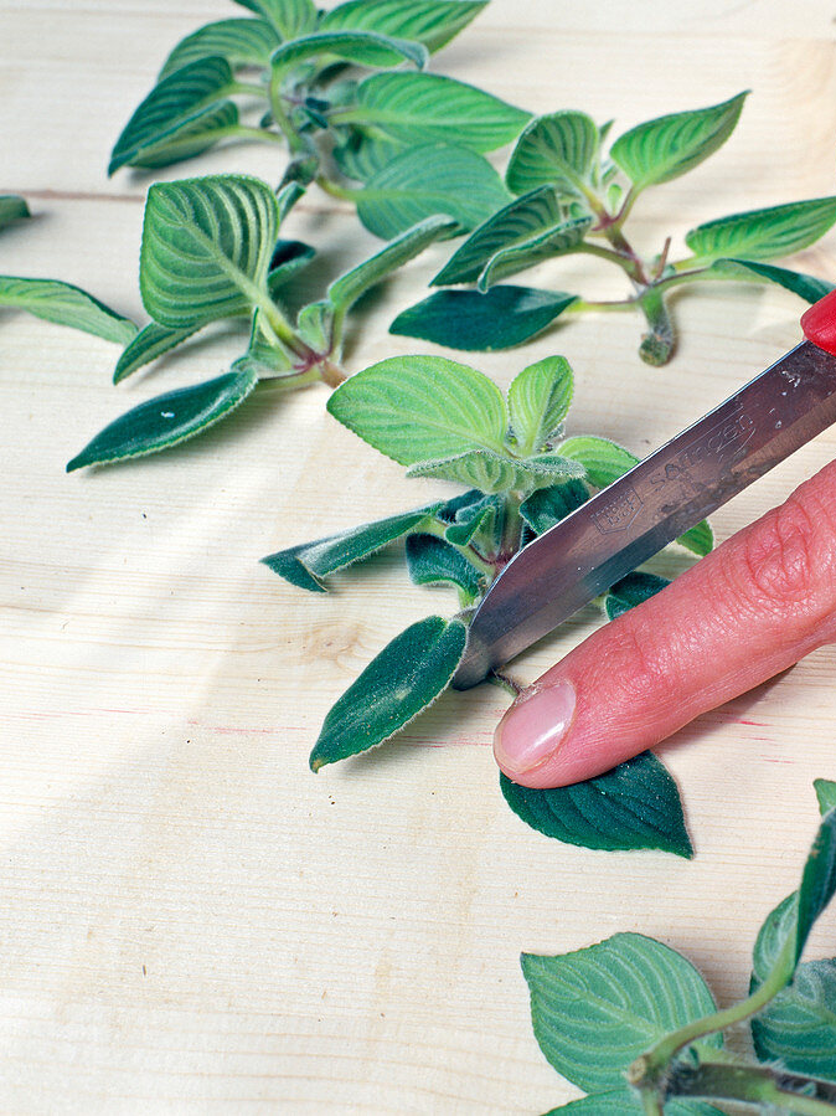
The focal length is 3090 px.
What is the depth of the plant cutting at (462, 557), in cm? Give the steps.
Opposite edges: (556, 355), (559, 840)
Physical size ≈ 6.9 cm
Apparent size = √((559 − 556)² + (840 − 355)²) = 485 px
Depth = focal length × physical size / apparent size = 3090 × 6.9 / 485 = 44.0 cm
